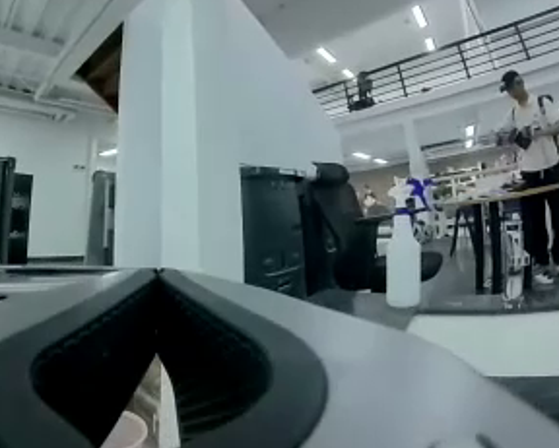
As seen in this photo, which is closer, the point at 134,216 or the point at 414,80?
the point at 134,216

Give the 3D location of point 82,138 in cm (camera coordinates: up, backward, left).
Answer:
(118.2, -358.2, 290.3)

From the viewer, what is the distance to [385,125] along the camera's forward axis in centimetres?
568.0

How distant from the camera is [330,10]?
577.0 centimetres

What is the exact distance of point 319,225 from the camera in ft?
6.344

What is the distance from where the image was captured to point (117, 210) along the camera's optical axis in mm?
1622

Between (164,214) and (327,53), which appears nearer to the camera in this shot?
(164,214)

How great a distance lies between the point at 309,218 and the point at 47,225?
11.900ft

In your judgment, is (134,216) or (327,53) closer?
(134,216)

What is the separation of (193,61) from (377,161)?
23.364 ft

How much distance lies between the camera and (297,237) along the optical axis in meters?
1.700

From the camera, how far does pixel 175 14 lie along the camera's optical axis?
94.7cm

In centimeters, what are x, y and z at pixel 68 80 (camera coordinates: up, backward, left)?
(148.5, -231.4, 220.3)

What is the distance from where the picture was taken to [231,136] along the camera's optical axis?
107.5cm

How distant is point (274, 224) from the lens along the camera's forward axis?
153.5 cm

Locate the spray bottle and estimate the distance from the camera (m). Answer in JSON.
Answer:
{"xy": [402, 253], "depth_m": 0.712}

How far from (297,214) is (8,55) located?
10.923ft

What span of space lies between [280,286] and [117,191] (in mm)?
1102
